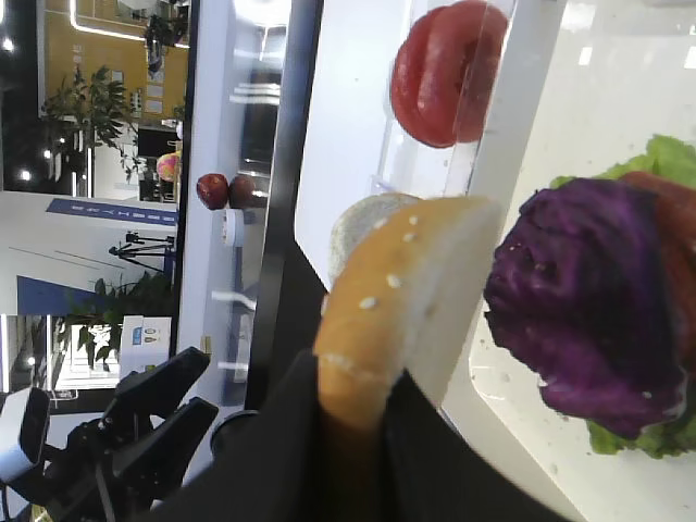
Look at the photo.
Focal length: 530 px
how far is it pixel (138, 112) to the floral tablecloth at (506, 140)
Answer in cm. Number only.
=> Not in this picture
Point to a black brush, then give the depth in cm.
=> Not in view
Give a pixel on a cabbage, and its distance along the optical axis in cm.
=> (587, 306), 18.0 cm
